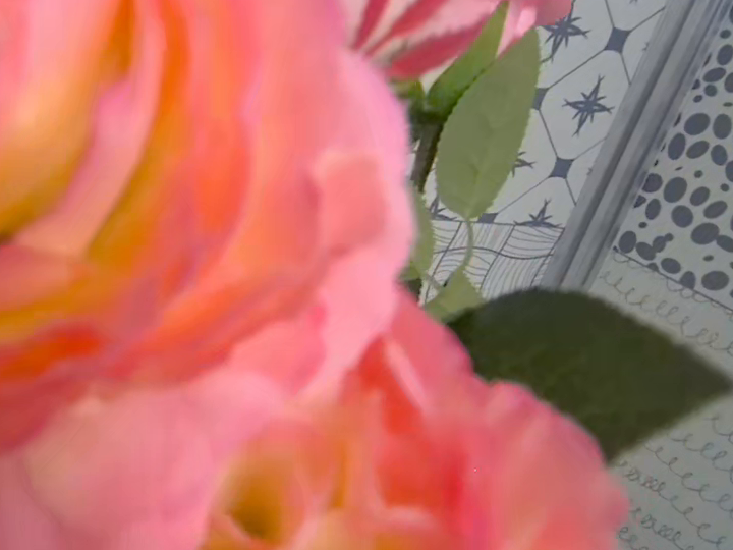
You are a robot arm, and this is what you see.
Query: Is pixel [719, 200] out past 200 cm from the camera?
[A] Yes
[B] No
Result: [B] No
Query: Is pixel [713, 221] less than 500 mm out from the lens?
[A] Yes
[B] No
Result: [B] No
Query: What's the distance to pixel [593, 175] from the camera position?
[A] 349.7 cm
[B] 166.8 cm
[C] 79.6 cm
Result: [C] 79.6 cm
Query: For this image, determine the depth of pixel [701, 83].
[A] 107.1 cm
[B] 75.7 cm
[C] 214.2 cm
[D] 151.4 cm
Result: [B] 75.7 cm
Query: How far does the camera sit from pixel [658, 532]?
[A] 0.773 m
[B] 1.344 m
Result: [A] 0.773 m
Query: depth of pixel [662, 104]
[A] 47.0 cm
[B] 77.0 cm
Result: [B] 77.0 cm
